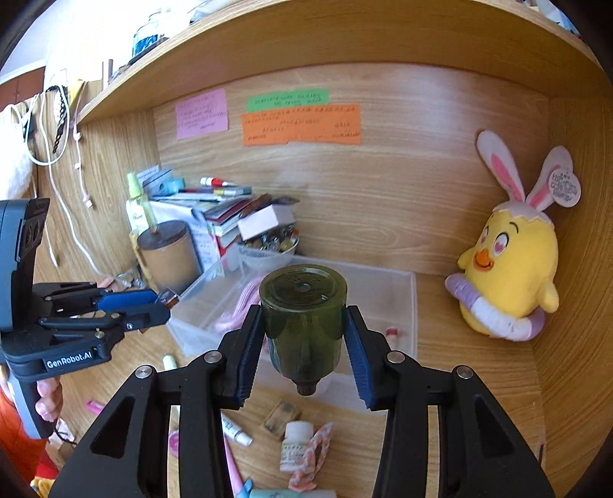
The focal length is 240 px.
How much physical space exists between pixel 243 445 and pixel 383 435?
13.6 cm

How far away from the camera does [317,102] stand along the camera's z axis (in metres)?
0.31

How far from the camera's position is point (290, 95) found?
31.5cm

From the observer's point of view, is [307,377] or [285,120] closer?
[307,377]

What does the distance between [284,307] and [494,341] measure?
12.72 inches

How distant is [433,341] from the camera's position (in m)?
0.26

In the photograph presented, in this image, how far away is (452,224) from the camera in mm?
323

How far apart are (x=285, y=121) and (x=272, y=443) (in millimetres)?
433

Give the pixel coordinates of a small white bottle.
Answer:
(293,446)

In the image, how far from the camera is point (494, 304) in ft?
0.65

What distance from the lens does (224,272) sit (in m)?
0.32

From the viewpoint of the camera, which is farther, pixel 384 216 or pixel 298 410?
pixel 384 216

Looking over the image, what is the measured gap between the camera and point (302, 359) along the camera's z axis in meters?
0.10

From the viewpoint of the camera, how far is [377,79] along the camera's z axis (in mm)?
259

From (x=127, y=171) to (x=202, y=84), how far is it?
259mm

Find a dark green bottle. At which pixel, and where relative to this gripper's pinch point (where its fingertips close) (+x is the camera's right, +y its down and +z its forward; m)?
(303, 318), offset (-0.001, -0.010, -0.032)

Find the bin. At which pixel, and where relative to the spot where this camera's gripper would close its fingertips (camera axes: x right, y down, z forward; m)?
(412, 307), offset (0.113, 0.018, 0.093)

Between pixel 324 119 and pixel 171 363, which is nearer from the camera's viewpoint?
pixel 171 363

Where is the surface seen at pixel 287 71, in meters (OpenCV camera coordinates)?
(-0.023, -0.290, 0.293)

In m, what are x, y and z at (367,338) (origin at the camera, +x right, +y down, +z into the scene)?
(0.026, 0.033, 0.087)
